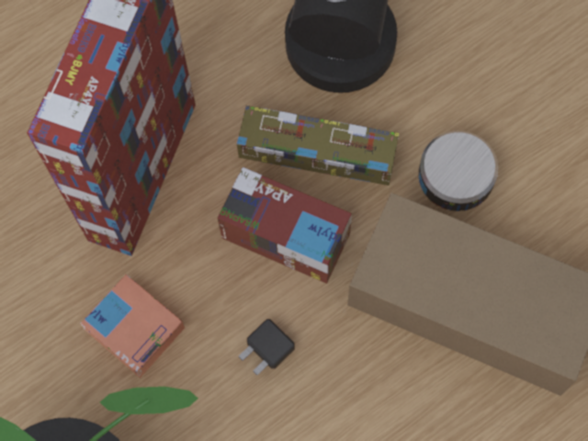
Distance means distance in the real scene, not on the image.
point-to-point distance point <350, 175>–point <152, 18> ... 1 ft
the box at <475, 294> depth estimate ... 4 ft
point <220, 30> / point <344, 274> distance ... 1 ft
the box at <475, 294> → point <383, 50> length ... 1 ft
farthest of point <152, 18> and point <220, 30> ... Point <220, 30>
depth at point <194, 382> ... 4 ft
